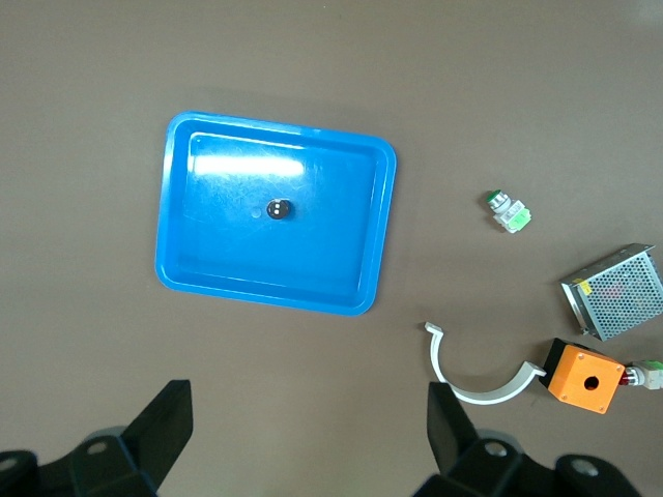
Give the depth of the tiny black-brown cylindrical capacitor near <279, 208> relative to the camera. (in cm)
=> approximately 57 cm
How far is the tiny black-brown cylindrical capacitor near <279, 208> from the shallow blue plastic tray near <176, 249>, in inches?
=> approximately 7 in
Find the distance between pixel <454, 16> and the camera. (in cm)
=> approximately 57 cm
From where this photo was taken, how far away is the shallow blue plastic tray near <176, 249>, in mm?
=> approximately 617 mm
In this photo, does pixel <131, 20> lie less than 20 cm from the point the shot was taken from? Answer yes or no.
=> no
